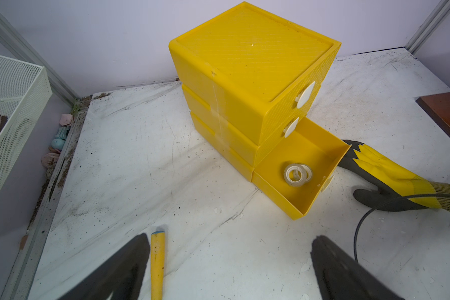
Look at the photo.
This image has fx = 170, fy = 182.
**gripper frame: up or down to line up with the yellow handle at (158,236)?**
down

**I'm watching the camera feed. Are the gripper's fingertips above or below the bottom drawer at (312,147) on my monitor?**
below

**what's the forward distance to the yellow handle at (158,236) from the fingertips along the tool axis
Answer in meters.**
0.153 meters

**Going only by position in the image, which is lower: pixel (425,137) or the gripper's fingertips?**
the gripper's fingertips

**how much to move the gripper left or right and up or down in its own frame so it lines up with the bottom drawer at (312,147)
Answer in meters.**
right by 0.203 meters; down by 0.103 meters

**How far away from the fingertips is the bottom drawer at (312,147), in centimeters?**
39.4 centimeters

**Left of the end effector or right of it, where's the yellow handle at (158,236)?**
left

